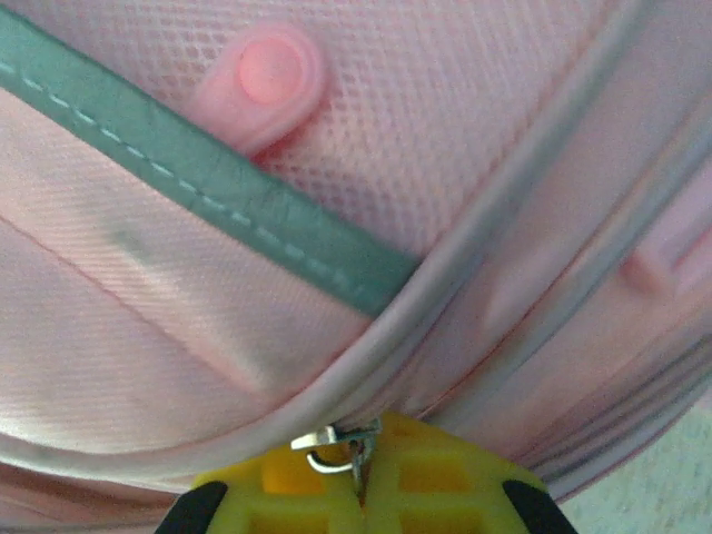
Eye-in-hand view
How far from the camera would you say the grey-green trim strip at pixel <211, 184> is?
A: 0.067 m
B: 0.115 m
C: 0.197 m
D: 0.039 m
Answer: A: 0.067 m
Check whether the distance from the camera to the spot at pixel <528, 68> is below 0.04 m.
A: Yes
B: No
Answer: B: No
How far does the camera sit from the spot at pixel <348, 418>?
A: 0.135 m
B: 0.042 m
C: 0.243 m
D: 0.075 m
Answer: D: 0.075 m
What's the distance from my viewpoint to the spot at pixel <302, 100>?
A: 0.126 m
B: 0.068 m
Answer: B: 0.068 m
How far is the spot at pixel <352, 161> from me, looking through this camera?
A: 0.033 m
B: 0.149 m
C: 0.071 m
D: 0.315 m
Answer: C: 0.071 m
Give me the depth of the spot at pixel <211, 296>.
A: 0.139 m
B: 0.070 m
Answer: B: 0.070 m
Along the viewing direction, how far away is the spot at pixel <220, 263>?
A: 0.041 m
B: 0.119 m
C: 0.070 m
D: 0.024 m
Answer: C: 0.070 m
What's the depth of the spot at pixel <171, 476> in this frame?
A: 0.187 m
B: 0.074 m
C: 0.118 m
Answer: B: 0.074 m
